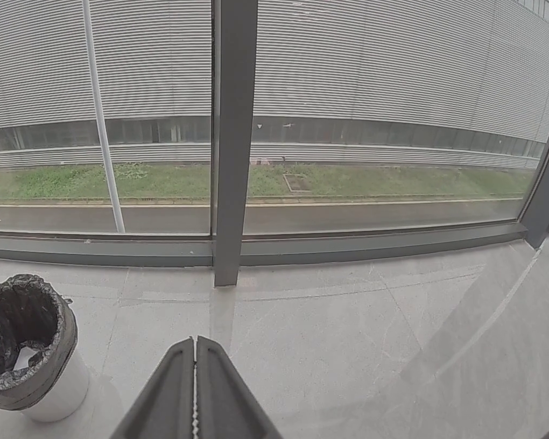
(1) The surface at (299, 8) is how far from the camera?
Solution: 566 mm
(2) Roughly how far is the surface at (269, 282) from the surface at (178, 158) in the actual scene?
Solution: 445 mm
(3) Camera-to-surface at (381, 101) range?
Solution: 755 mm
(4) What distance separates the surface at (58, 209) from the camera?
Solution: 700 mm
(5) How far away from the viewer does the surface at (178, 158) sit?
Solution: 707 mm
(6) How far does the camera sit from the surface at (382, 6)?
Solution: 598 mm
(7) Need to know the nearer one: the surface at (269, 282) or the surface at (354, 260).
Solution: the surface at (269, 282)
